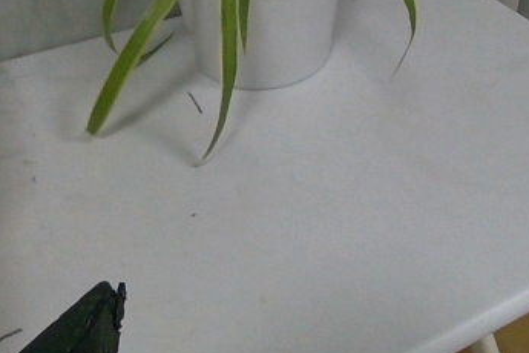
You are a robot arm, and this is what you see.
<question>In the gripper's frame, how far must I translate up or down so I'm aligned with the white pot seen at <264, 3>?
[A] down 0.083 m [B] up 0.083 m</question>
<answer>A</answer>
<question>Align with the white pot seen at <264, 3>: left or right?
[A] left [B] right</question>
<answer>A</answer>
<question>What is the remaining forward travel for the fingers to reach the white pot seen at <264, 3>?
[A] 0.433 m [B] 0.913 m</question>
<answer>A</answer>
